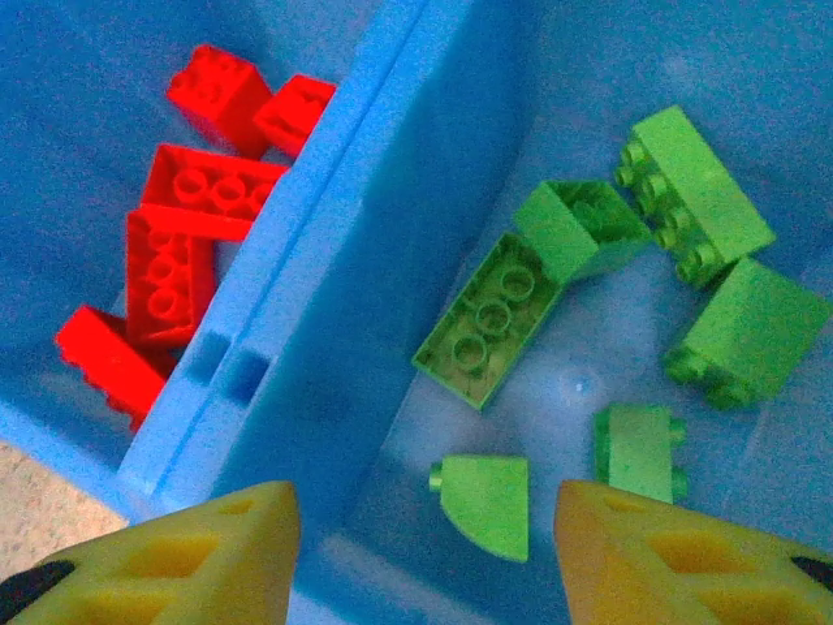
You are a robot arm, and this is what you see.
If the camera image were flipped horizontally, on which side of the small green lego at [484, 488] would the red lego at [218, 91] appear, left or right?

right

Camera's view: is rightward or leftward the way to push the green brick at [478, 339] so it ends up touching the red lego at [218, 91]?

leftward

